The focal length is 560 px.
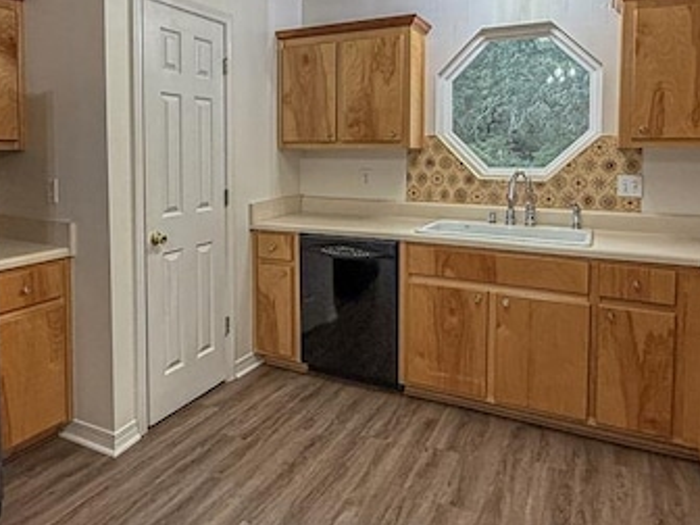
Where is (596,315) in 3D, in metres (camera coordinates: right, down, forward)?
(1.10, 0.21, 2.68)

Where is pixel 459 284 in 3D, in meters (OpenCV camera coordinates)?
(0.54, 0.08, 2.95)

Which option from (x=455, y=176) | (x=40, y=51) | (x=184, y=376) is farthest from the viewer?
(x=455, y=176)

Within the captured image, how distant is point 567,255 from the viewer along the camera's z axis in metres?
2.68

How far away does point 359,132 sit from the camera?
133 inches

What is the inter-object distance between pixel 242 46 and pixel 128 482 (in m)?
2.33

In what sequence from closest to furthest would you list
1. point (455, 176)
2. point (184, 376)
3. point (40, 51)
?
point (40, 51), point (184, 376), point (455, 176)

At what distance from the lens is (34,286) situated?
2.35 m

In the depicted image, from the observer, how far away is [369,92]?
330 cm

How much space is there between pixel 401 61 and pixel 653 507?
2.40 metres

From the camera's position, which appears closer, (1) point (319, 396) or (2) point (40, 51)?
(2) point (40, 51)

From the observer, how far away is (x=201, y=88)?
112 inches

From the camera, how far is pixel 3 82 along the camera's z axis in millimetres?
2309

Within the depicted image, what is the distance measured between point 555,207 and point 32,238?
2802mm

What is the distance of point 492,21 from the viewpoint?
127 inches

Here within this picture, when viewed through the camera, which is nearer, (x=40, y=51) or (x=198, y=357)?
(x=40, y=51)

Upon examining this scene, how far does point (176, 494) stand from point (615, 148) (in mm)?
2744

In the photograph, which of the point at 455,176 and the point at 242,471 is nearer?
the point at 242,471

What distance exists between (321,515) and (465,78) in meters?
2.56

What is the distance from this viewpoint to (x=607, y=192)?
3.17 metres

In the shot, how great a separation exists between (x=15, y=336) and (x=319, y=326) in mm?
1604

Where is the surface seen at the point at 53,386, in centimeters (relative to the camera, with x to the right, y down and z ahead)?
(-134, 53, 251)

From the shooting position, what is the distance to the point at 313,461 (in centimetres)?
259
